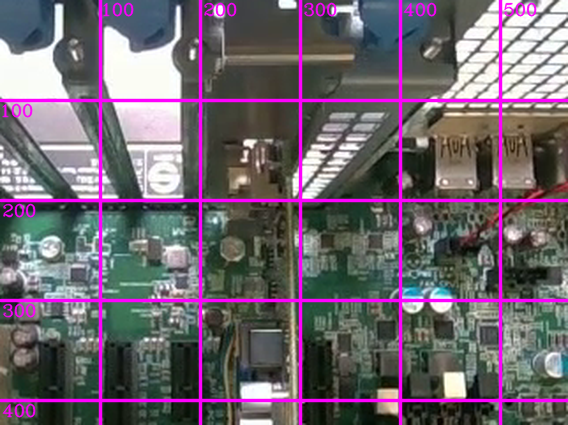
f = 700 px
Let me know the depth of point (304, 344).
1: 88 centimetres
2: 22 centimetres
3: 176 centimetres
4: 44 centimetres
2
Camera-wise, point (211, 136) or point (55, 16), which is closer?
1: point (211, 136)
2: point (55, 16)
2
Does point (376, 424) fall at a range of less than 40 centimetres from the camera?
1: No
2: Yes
2
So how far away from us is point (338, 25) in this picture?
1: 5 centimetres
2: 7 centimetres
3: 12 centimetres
3
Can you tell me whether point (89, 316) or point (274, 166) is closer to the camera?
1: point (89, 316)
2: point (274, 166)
2
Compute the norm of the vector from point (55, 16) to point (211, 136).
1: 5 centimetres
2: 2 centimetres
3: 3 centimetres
1
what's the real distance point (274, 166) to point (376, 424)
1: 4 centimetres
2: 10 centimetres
2
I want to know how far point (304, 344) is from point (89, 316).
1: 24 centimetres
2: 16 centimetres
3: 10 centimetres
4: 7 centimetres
4
